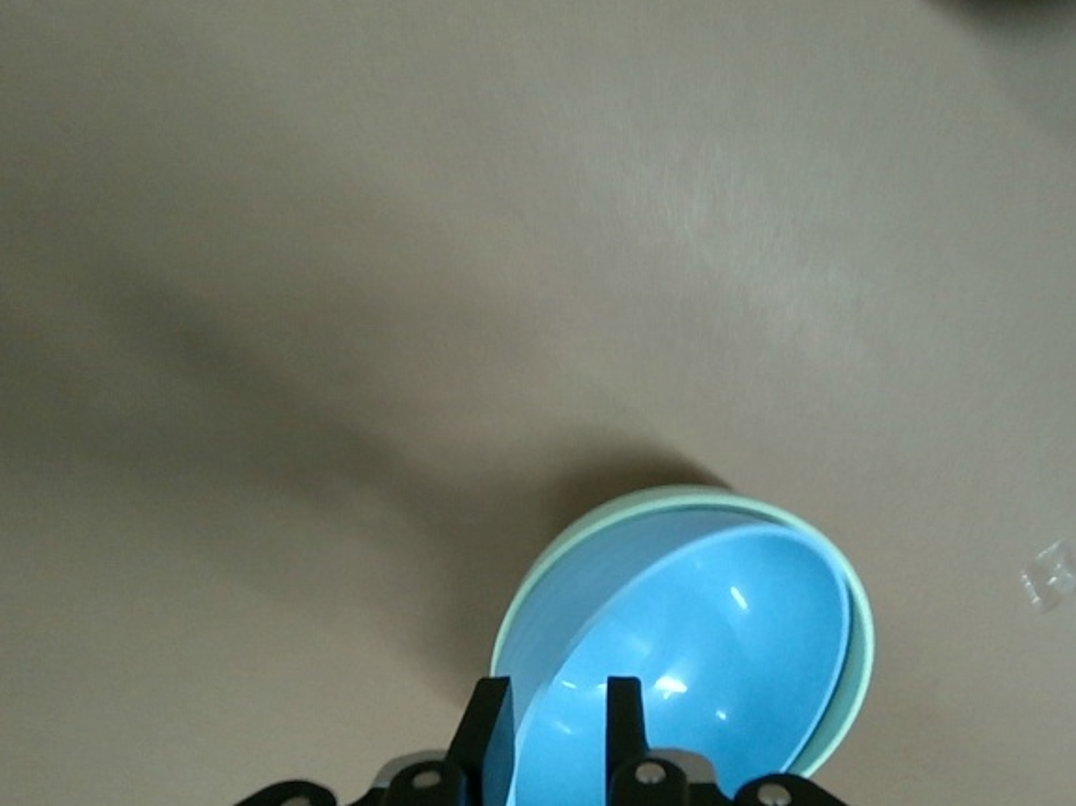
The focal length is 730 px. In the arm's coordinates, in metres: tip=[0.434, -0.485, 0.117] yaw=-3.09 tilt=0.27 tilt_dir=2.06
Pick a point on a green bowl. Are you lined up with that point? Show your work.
Green bowl: at (859, 666)
Going straight down, the gripper lands at: (552, 637)
Offset right in the picture ≈ 0.110 m
Offset up in the picture ≈ -0.049 m
Picture right, in the arm's axes = (cos(yaw), sin(yaw)) = (cos(-3.09), sin(-3.09)) = (-0.999, -0.052)
Picture up, in the arm's axes = (-sin(yaw), cos(yaw)) = (0.052, -0.999)
Move = offset right × picture right + offset up × picture up = 0.110 × (-0.999, -0.052) + (-0.049) × (0.052, -0.999) = (-0.112, 0.043) m
New position = tip + move = (0.434, -0.485) + (-0.112, 0.043) = (0.322, -0.442) m
Length of the move = √((-0.112)² + 0.043²) = 0.120 m
Lined up (within 0.02 m)? 0.120 ≥ 0.02, so no
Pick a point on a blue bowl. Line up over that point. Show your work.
Blue bowl: at (711, 679)
Going straight down, the gripper lands at: (552, 637)
Offset right in the picture ≈ 0.064 m
Offset up in the picture ≈ -0.069 m
Picture right, in the arm's axes = (cos(yaw), sin(yaw)) = (cos(-3.09), sin(-3.09)) = (-0.999, -0.052)
Picture up, in the arm's axes = (-sin(yaw), cos(yaw)) = (0.052, -0.999)
Move = offset right × picture right + offset up × picture up = 0.064 × (-0.999, -0.052) + (-0.069) × (0.052, -0.999) = (-0.068, 0.066) m
New position = tip + move = (0.434, -0.485) + (-0.068, 0.066) = (0.366, -0.419) m
Length of the move = √((-0.068)² + 0.066²) = 0.095 m
Lined up already (within 0.02 m)? 0.095 ≥ 0.02, so no
